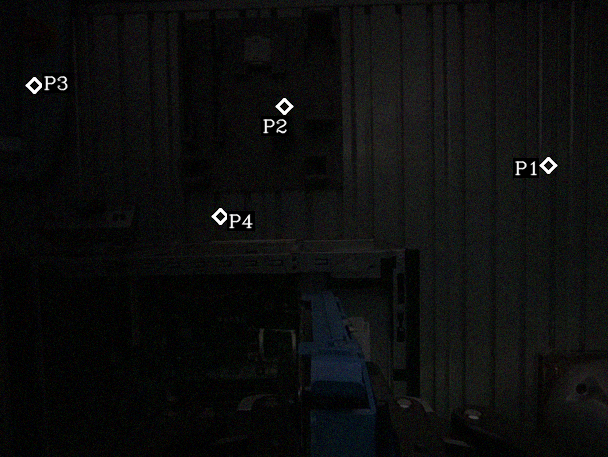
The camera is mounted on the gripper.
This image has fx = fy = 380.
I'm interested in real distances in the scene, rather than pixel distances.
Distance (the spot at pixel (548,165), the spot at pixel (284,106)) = 363 mm.
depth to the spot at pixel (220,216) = 489 mm.
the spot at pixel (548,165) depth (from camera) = 481 mm.
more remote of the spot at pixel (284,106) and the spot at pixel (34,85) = The spot at pixel (34,85).
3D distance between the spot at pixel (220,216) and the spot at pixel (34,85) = 270 mm.
